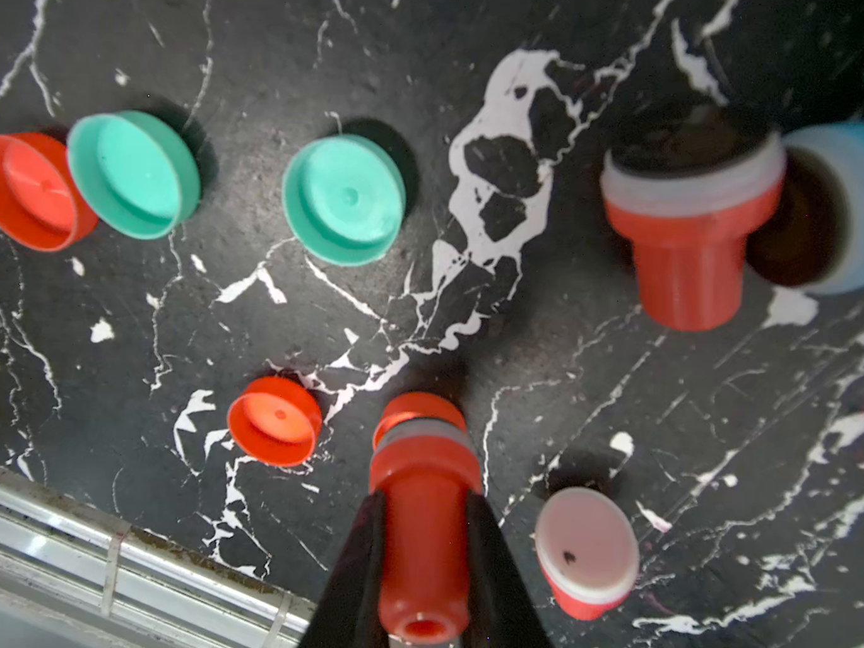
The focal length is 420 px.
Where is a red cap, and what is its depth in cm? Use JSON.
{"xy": [274, 418], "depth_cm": 12.9}
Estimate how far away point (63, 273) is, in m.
0.12
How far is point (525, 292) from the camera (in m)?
0.10
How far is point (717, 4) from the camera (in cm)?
7.4
